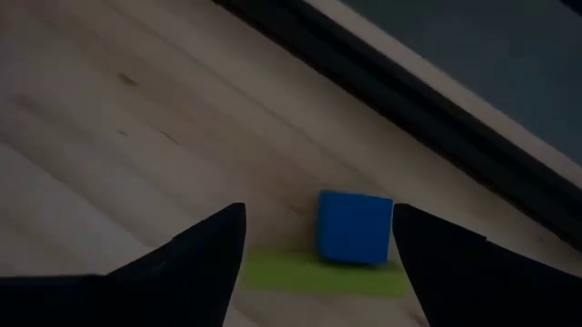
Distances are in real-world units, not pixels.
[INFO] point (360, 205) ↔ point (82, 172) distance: 147 millimetres
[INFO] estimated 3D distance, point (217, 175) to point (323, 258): 70 millimetres
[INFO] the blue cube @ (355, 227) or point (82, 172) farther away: point (82, 172)
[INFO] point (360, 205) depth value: 130 millimetres
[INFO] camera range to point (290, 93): 163 millimetres
